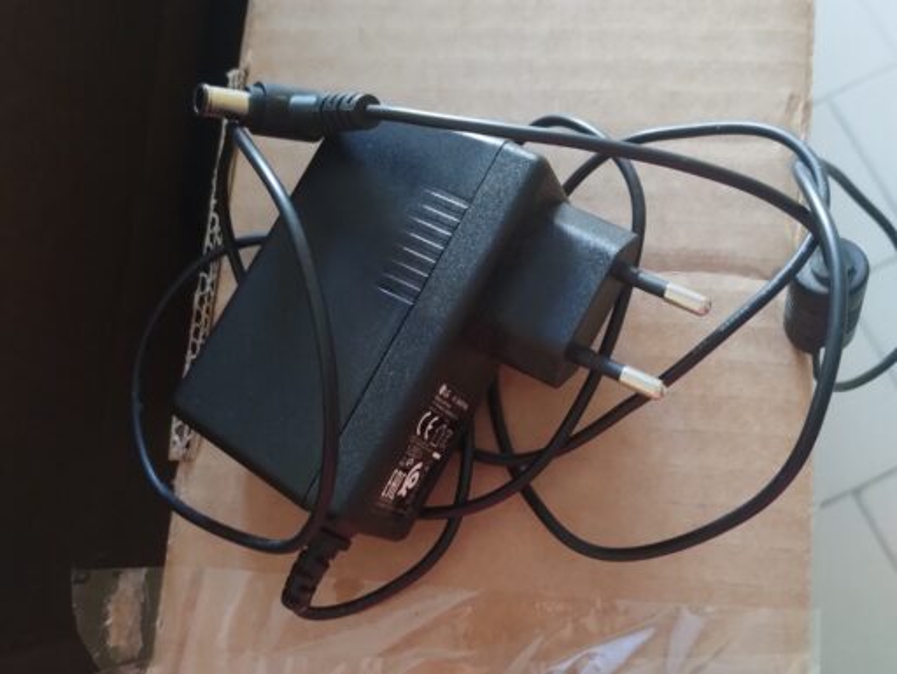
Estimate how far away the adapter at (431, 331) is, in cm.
15.1
